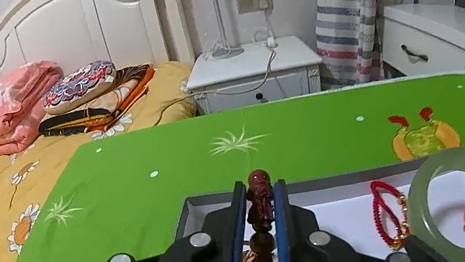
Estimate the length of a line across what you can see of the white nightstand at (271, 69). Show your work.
True size: about 51.3 cm
Edge pixels: (187, 87), (321, 60)
Apparent size = sqrt((321 - 187)^2 + (87 - 60)^2) = 137 px
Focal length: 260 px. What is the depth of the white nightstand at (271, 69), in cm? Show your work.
Distance = focal length * true size / apparent size = 260 * 51.3 / 137 = 97.4 cm
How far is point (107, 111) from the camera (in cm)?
81.9
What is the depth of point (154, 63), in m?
1.241
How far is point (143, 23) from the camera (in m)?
1.122
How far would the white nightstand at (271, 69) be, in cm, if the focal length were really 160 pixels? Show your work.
Distance = focal length * true size / apparent size = 160 * 51.3 / 137 = 59.9 cm
